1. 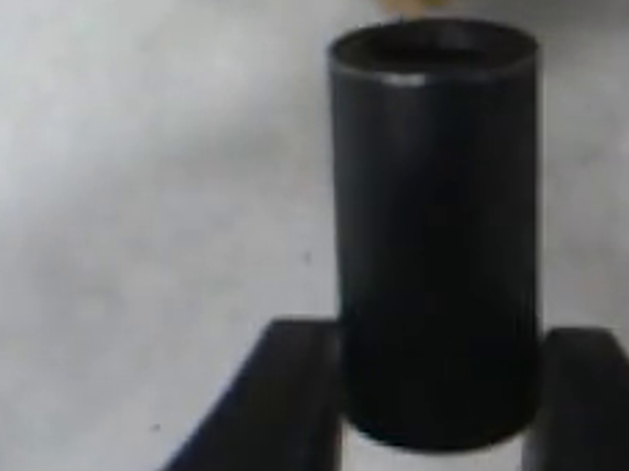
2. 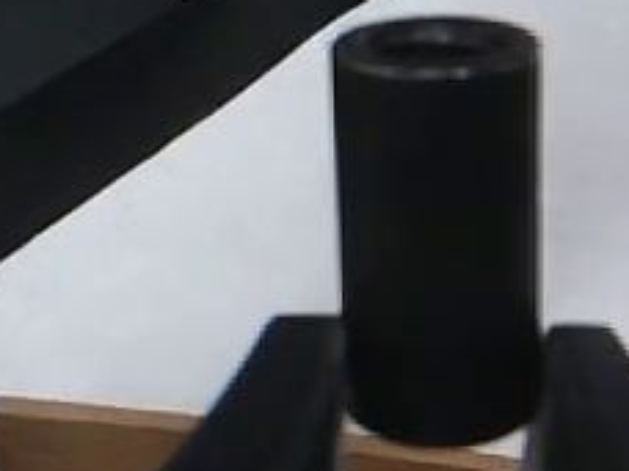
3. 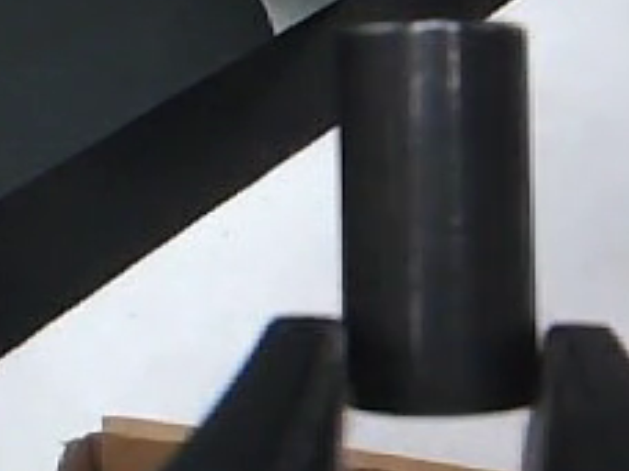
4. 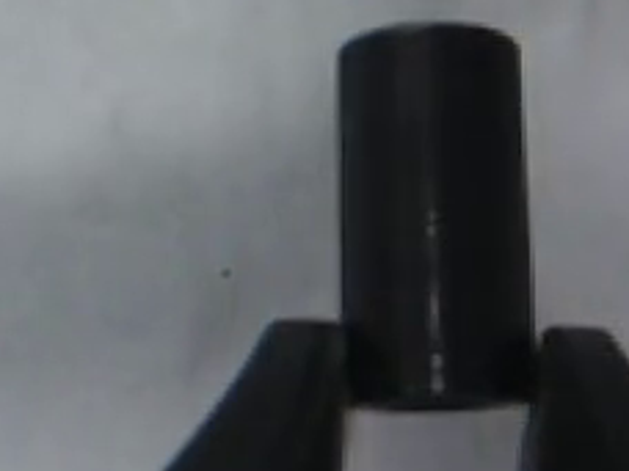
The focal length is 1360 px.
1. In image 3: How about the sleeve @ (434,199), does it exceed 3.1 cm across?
Nope.
